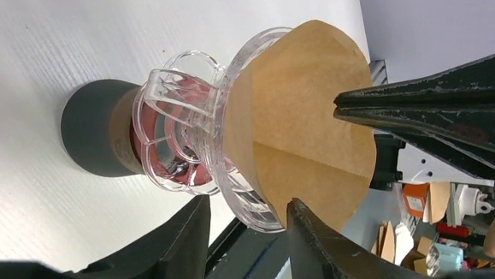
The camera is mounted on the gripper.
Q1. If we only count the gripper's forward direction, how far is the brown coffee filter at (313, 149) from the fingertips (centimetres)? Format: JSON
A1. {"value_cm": 2.9}

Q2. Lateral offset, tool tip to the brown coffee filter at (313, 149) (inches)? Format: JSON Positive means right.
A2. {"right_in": 1.3}

